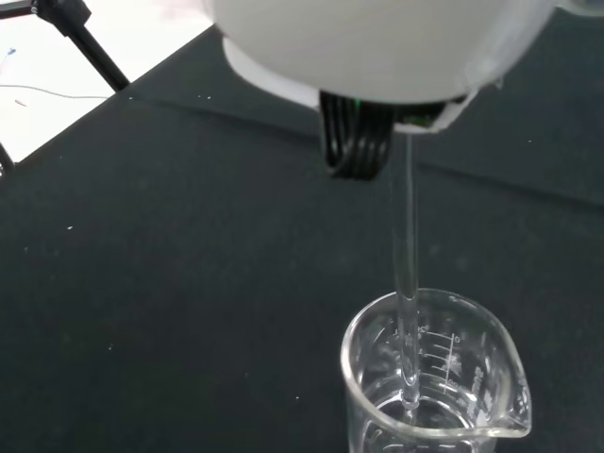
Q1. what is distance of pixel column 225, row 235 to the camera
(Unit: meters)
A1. 0.423m

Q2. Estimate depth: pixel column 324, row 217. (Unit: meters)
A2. 0.429m

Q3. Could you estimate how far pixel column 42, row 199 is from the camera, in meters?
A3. 0.471m

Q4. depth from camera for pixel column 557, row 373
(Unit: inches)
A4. 12.6in

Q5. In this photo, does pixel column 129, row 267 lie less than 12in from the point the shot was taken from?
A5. No

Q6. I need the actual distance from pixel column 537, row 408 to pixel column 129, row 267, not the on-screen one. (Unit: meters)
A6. 0.273m

